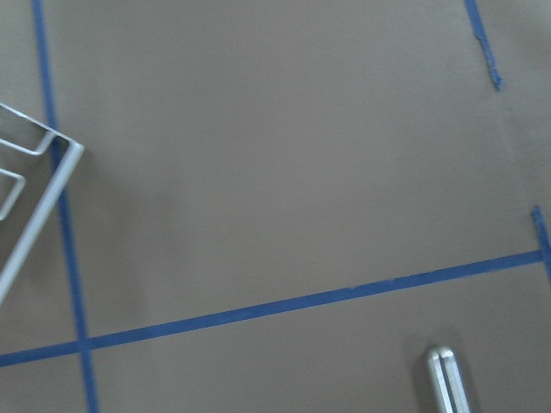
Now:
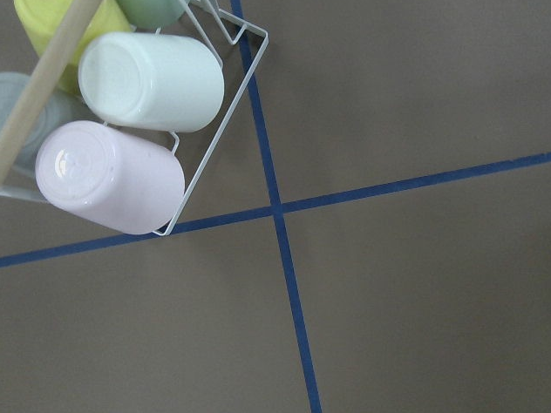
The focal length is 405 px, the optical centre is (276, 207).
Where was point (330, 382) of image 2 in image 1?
out of view
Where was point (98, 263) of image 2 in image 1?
out of view
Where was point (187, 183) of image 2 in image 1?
out of view
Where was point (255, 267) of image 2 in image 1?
out of view
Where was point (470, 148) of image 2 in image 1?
[306, 273]
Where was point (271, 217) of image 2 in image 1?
[77, 354]
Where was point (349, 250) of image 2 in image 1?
[164, 395]
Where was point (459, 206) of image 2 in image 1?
[293, 343]
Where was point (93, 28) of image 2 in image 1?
out of view
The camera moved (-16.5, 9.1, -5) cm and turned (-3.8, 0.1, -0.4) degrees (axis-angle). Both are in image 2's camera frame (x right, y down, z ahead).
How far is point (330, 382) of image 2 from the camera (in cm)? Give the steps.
Match in image 1: out of view, so can't triangulate
Depth by eye ≈ 38.8 cm
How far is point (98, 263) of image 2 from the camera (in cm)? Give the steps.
Match in image 1: out of view, so can't triangulate
Depth by eye ≈ 40.3 cm
